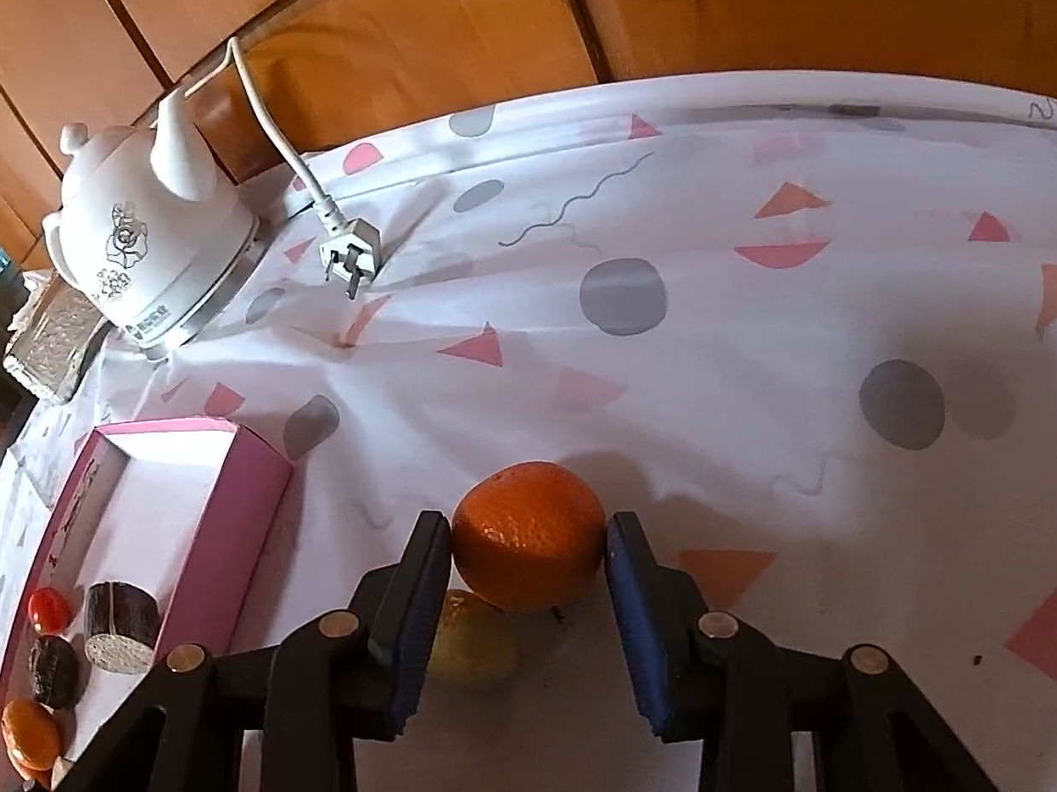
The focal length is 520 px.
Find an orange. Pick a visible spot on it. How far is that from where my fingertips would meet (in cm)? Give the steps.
Where the fingertips would meet: pixel (529, 529), depth ≈ 12.9 cm
Orange: pixel (528, 534), depth ≈ 11.1 cm
Forward = object depth − fingertip depth = 11.1 − 12.9 = -1.8 cm
Right of the fingertips ≈ -0.1 cm
Down from the fingertips ≈ -0.4 cm
Distance = √(forward² + right² + down²) = √((-1.8)² + (-0.1)² + (-0.4)²) = 1.8 cm
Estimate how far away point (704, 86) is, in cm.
23.6
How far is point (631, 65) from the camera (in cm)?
26.1
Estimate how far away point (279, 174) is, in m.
0.37
